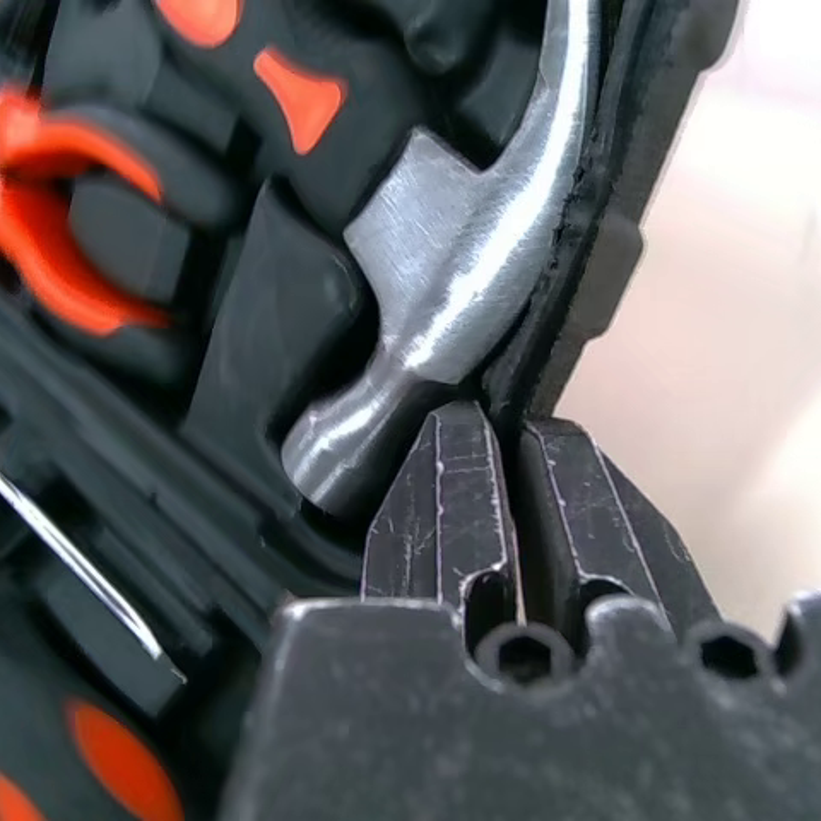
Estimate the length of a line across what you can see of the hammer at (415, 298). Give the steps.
True size ~ 7.0 cm
Edges: (290, 479), (600, 34)
Size in the image = sqrt((600 - 290)**2 + (479 - 34)**2) = 542 px
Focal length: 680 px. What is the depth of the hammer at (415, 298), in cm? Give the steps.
Distance from the camera = focal length * true size / size in the image = 680 * 7.0 / 542 = 8.8 cm
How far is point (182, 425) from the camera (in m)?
0.114
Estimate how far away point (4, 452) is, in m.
0.125
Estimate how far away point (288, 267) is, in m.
0.106
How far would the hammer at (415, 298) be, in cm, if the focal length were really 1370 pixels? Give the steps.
Distance from the camera = focal length * true size / size in the image = 1370 * 7.0 / 542 = 17.7 cm
